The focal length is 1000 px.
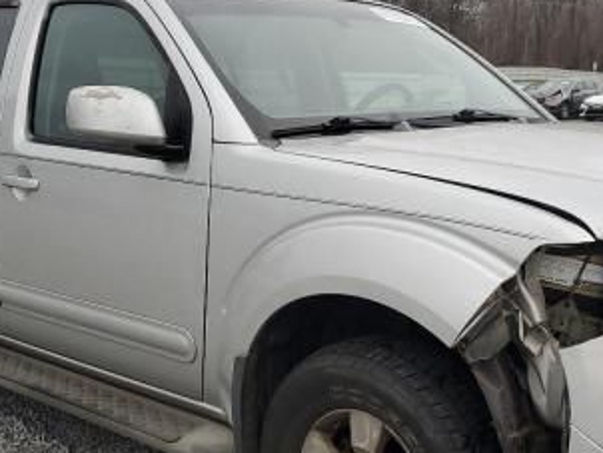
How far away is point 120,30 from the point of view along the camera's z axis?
3.72m

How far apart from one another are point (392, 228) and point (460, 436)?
59cm

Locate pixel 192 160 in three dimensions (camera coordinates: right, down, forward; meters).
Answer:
(-0.35, -0.21, 3.29)

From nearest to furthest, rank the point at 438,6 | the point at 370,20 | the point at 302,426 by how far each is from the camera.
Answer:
the point at 302,426
the point at 370,20
the point at 438,6

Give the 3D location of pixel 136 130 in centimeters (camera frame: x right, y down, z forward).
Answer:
(-53, -31, 328)

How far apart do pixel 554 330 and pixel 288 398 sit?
819mm

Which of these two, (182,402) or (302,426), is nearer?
(302,426)

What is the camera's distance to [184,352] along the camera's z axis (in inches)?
132

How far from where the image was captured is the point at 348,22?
13.7 feet

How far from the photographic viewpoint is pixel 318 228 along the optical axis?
2.91 m

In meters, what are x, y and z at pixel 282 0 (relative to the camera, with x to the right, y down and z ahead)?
(-0.07, -0.90, 4.11)

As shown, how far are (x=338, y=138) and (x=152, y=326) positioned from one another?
0.91m

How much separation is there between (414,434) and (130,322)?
4.28ft

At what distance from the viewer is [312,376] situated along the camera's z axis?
113 inches

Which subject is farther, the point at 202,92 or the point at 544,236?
the point at 202,92

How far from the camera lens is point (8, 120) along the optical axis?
4.07 meters

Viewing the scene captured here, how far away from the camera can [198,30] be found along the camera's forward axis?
3.53 metres

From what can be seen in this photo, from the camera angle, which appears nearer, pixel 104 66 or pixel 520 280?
pixel 520 280

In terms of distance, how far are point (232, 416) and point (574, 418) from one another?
1204mm

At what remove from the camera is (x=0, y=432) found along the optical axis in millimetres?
4568

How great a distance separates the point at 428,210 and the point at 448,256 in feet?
0.53

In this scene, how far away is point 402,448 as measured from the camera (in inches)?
108

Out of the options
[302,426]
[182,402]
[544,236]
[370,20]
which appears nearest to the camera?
[544,236]
